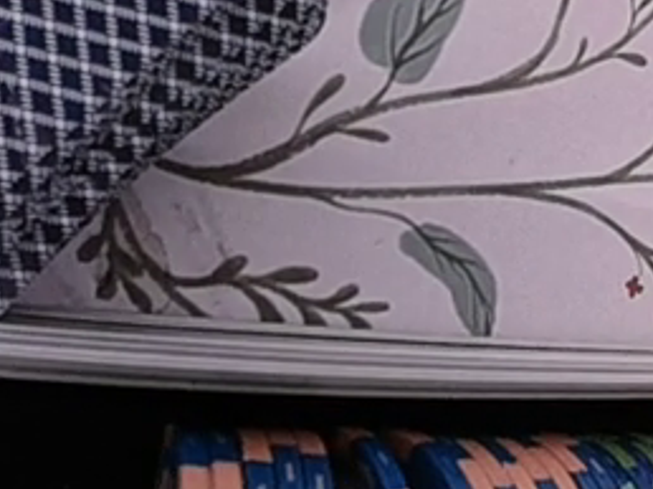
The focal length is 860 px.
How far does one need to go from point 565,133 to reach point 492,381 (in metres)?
0.06

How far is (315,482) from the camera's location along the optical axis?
3.67 inches

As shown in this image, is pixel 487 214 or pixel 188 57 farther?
pixel 487 214

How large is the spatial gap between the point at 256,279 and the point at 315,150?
0.069 feet

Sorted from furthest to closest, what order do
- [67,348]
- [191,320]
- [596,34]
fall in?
1. [596,34]
2. [191,320]
3. [67,348]

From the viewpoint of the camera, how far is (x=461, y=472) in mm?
103

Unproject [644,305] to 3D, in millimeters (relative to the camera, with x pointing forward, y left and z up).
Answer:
(157, -60, -12)

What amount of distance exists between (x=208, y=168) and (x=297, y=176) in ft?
0.04

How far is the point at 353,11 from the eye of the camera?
0.13m

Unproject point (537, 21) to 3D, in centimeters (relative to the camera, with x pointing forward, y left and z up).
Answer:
(14.3, -3.7, 3.8)

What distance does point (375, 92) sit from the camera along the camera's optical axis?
13.2cm

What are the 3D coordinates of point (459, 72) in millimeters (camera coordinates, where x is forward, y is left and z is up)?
(138, -22, 28)

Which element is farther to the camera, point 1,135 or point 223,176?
point 223,176

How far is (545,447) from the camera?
114 millimetres

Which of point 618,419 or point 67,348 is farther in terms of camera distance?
point 618,419

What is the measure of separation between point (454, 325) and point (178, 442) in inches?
2.42

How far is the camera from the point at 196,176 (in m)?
0.12

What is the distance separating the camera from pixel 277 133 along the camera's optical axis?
126 millimetres

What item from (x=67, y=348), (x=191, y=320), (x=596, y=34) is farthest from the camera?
(x=596, y=34)

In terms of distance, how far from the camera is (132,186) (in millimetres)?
119

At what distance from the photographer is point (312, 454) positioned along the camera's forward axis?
0.316ft

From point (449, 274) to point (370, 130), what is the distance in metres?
0.03
